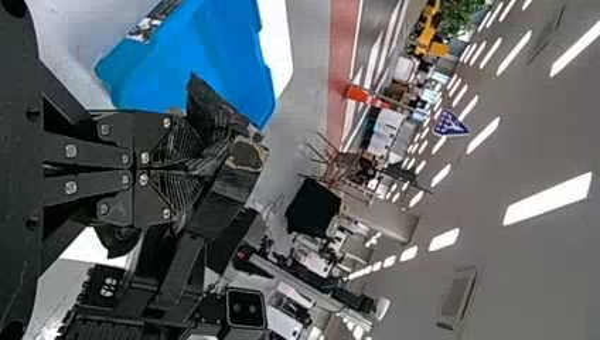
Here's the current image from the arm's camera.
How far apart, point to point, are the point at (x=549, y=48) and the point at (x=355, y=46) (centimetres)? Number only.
303.6
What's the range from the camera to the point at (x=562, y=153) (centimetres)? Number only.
312.1
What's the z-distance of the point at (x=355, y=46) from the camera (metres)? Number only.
4.287
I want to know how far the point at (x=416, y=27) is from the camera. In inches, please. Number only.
338.3
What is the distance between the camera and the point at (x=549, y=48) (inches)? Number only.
181.7
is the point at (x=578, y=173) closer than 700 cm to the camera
Yep.
